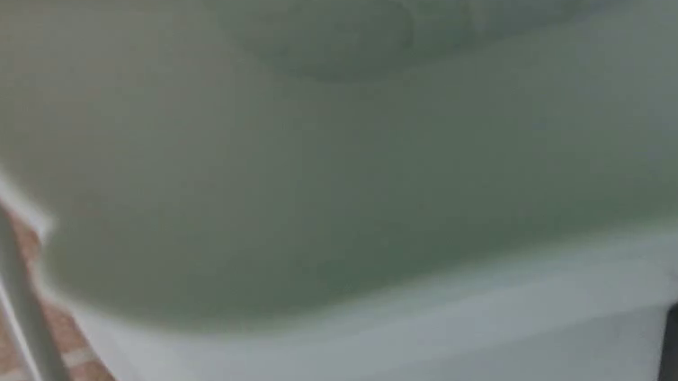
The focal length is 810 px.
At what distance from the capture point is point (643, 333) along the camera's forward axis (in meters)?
0.119

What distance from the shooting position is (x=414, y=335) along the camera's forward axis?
4.75 inches

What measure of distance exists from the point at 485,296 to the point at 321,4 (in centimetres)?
4.8

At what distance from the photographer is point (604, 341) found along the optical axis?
0.120 metres

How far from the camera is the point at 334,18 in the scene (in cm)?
10.4

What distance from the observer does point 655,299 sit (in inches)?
4.58

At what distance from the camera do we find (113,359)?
12.9 centimetres

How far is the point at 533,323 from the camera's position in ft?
0.391

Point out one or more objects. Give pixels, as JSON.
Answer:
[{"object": "cup-shaped holder", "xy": [381, 179]}]

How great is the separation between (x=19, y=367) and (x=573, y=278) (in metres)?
0.107

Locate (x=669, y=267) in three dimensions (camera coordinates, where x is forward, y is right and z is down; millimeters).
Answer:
(114, 48, 11)

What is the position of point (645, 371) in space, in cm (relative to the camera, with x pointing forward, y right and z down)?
(12.2, 4.7, 2.8)

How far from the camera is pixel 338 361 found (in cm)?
12.3
